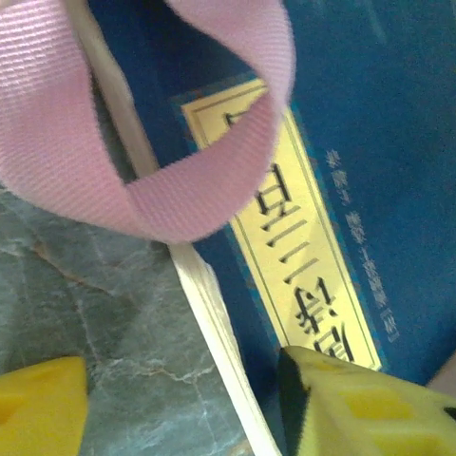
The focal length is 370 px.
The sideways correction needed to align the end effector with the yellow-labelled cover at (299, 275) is 3.3 centimeters right.
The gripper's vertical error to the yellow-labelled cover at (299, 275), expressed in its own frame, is 1.2 centimeters up.
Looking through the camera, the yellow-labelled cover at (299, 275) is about 10.9 centimeters away.
